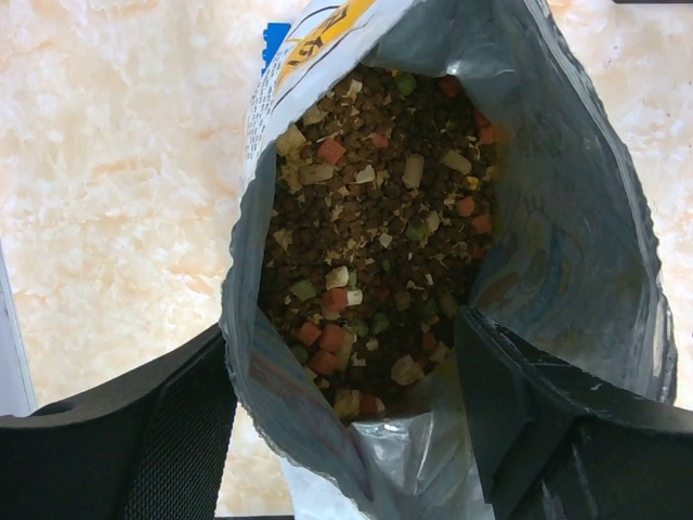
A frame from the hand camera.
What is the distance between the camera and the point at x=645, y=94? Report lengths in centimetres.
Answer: 37.7 cm.
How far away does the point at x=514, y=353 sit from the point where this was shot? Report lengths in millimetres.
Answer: 105 mm.
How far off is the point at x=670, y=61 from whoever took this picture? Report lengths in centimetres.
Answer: 37.1 cm.
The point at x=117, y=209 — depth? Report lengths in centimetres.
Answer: 46.5 cm.
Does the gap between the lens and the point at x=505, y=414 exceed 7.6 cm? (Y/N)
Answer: Y.
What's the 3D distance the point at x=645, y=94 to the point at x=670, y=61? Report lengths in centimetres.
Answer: 3.1 cm.
